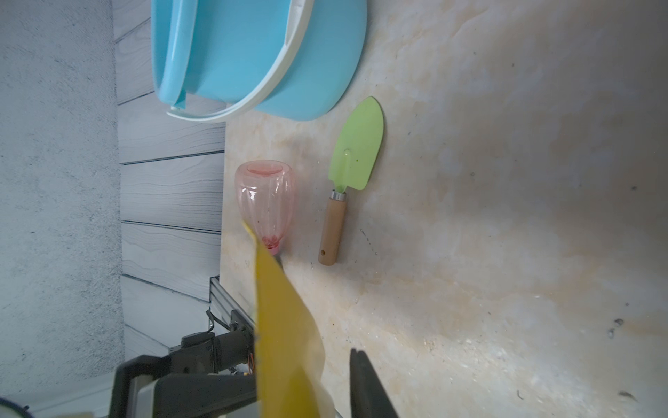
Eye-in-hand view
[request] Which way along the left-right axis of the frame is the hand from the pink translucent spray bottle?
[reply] right
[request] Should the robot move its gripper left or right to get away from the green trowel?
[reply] left
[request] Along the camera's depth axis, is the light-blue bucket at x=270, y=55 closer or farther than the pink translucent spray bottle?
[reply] closer
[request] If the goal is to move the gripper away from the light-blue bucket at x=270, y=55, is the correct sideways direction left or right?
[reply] right
